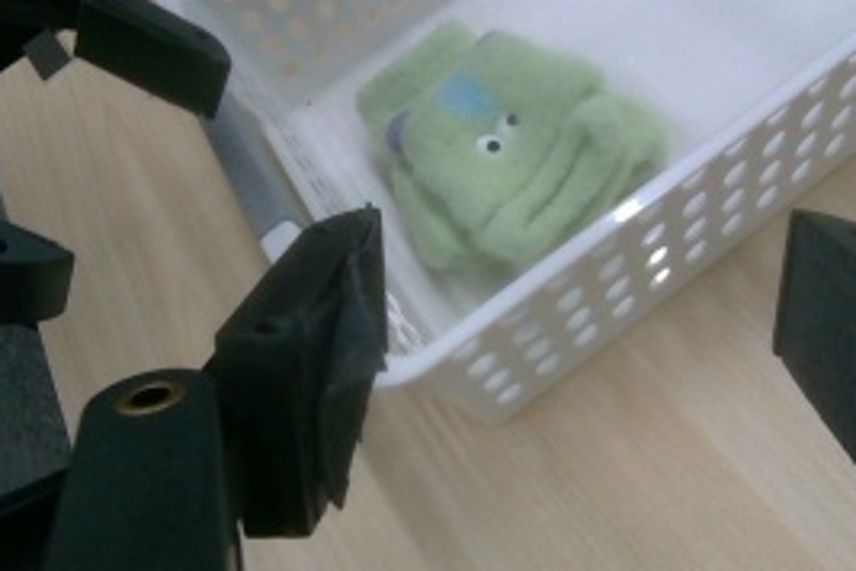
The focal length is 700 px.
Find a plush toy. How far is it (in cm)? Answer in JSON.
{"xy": [517, 149], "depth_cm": 24.0}
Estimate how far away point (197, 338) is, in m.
0.29
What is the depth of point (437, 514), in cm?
22.8
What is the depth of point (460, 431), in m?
0.24
